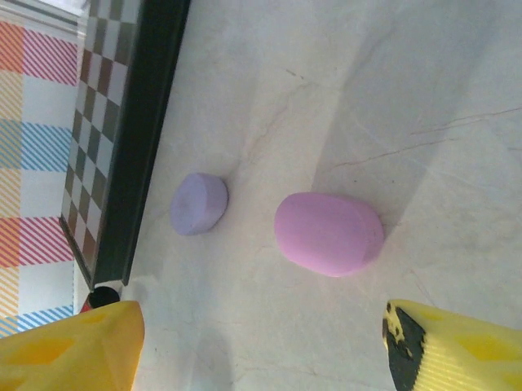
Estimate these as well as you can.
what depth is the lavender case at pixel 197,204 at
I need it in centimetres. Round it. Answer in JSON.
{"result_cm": 25}
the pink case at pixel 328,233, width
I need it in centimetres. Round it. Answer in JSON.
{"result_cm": 4}
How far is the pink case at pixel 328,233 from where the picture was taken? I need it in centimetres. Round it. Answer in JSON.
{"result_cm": 16}
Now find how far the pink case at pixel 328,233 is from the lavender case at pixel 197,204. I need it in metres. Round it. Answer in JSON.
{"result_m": 0.12}
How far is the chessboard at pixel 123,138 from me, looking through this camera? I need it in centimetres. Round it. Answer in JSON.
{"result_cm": 33}
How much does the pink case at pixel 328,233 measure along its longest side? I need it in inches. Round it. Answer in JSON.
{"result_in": 2}
